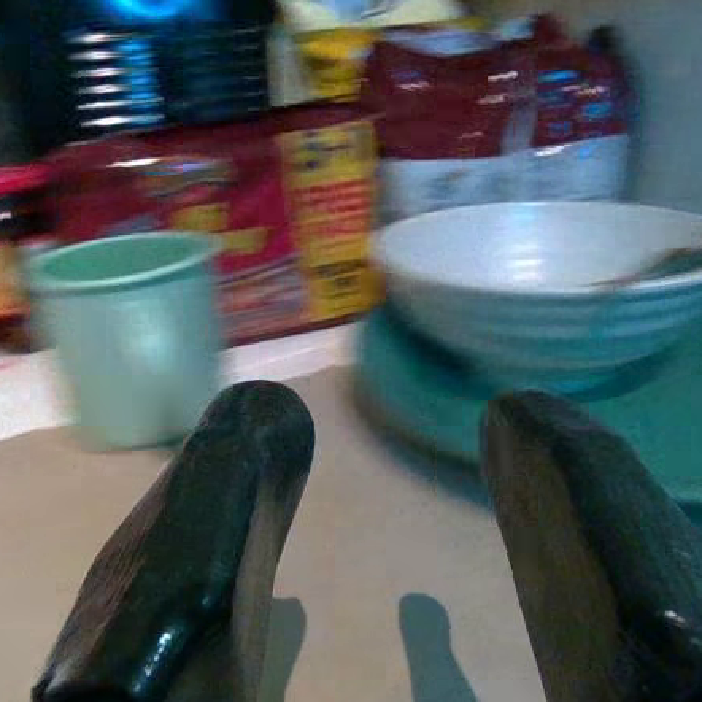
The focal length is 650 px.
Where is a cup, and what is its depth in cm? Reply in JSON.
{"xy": [127, 356], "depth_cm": 26.2}
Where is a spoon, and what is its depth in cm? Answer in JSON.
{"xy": [664, 262], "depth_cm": 31.1}
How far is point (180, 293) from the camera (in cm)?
26.6
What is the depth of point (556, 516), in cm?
7.3
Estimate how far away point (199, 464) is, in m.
0.07
